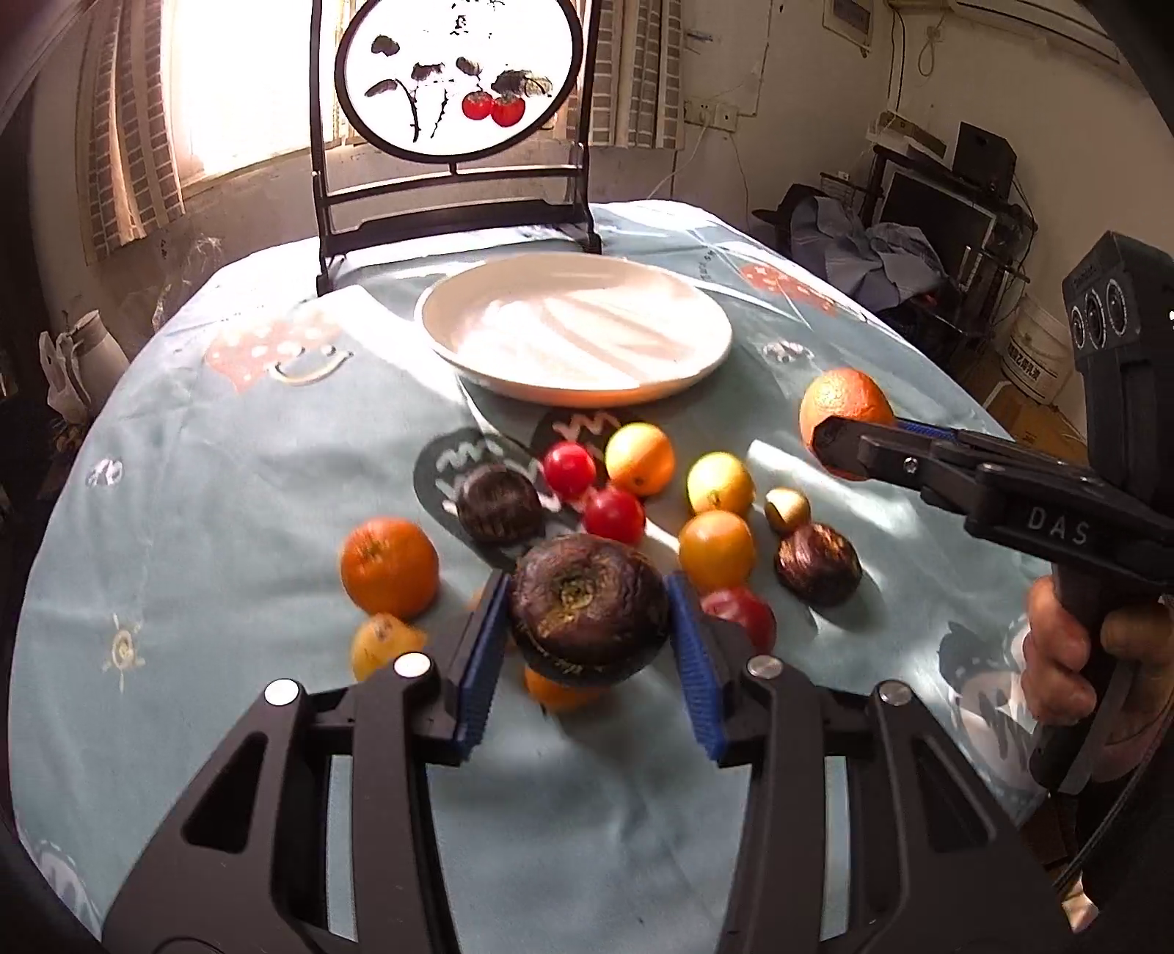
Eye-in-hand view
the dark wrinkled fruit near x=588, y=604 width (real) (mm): 39
